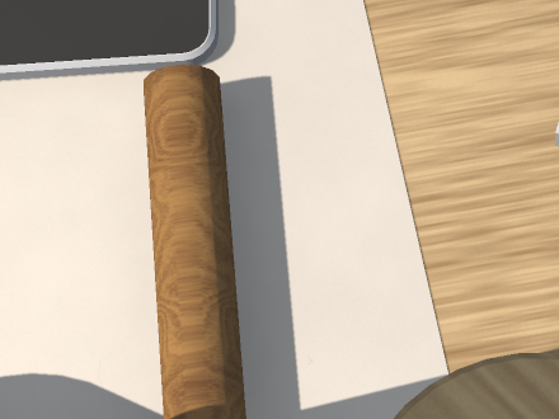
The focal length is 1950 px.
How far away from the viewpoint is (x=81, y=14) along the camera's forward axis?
0.650m

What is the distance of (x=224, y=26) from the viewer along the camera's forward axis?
65.1 centimetres

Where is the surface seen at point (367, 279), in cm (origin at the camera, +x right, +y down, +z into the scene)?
(2.8, 2.2, 61.0)

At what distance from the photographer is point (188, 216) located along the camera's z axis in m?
0.599

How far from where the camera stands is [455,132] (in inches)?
24.64

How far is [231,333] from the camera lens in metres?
0.589

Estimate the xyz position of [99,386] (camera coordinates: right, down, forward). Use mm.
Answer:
(-56, 55, 609)

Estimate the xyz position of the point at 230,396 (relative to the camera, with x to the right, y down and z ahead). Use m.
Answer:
(-0.015, 0.056, 0.579)

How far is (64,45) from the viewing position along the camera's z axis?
2.122 ft

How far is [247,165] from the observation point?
24.83 inches

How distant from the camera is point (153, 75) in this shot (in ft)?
2.038

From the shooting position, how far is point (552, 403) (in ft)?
1.407

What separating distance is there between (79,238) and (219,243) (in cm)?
5.5
